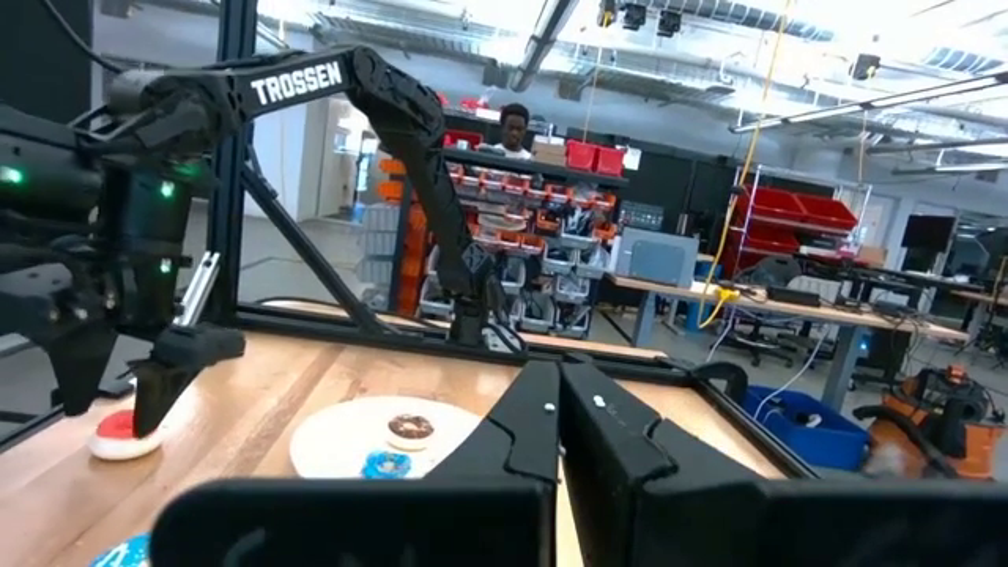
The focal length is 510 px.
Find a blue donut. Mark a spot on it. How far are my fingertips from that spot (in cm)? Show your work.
Where the fingertips would meet: at (557, 373), depth ≈ 10.9 cm
Blue donut: at (386, 465), depth ≈ 42.3 cm
Forward = object depth - fingertip depth = 42.3 - 10.9 = 31.4 cm
Right of the fingertips ≈ -11.2 cm
Down from the fingertips ≈ 13.1 cm
Straight-line distance = √(forward² + right² + down²) = √(31.4² + (-11.2)² + 13.1²) = 35.8 cm
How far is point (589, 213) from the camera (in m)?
2.387
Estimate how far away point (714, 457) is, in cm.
6.1
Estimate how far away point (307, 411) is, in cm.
53.5
